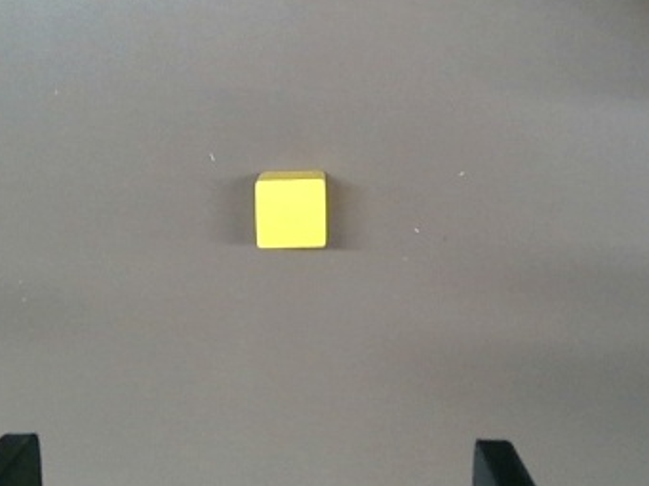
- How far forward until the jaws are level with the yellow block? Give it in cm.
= 36.3
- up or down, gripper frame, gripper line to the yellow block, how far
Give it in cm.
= 1.3 up
